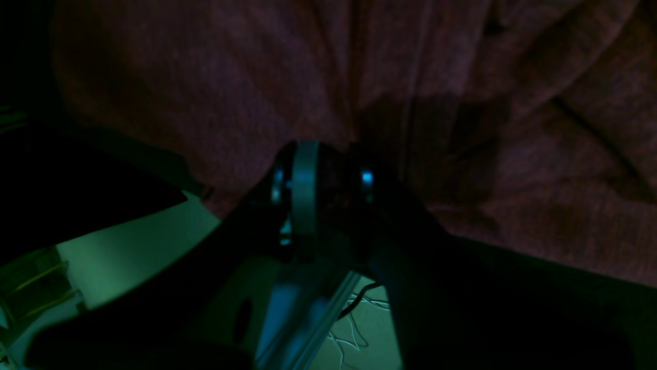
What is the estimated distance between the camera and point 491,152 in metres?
0.097

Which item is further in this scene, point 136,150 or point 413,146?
point 136,150

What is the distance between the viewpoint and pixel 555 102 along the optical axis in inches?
3.30

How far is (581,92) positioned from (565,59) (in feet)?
0.035

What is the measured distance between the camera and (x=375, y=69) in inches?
4.02

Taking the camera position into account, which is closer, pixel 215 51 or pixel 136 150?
pixel 215 51

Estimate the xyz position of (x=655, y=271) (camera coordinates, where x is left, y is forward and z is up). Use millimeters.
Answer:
(-103, 86, -27)

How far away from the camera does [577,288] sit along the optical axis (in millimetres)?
101

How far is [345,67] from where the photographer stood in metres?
0.106

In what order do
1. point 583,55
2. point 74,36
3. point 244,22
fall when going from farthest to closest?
1. point 74,36
2. point 244,22
3. point 583,55

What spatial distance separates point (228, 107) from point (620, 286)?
173 mm

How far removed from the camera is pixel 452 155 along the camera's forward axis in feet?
0.336

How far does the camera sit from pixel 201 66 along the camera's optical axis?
13.7cm

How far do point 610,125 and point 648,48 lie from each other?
2.1 cm

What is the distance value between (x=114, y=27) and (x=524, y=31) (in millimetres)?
193

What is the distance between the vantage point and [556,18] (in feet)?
0.253

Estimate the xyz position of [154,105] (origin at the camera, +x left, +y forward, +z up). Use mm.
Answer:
(100, 161, 46)

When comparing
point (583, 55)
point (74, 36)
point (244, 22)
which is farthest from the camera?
point (74, 36)

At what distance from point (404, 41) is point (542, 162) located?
6.0 centimetres

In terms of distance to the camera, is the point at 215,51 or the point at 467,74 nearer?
the point at 467,74

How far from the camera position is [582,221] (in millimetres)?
91

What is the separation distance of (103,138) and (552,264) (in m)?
0.280

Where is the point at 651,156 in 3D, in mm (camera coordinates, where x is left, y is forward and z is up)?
(-90, 77, 8)
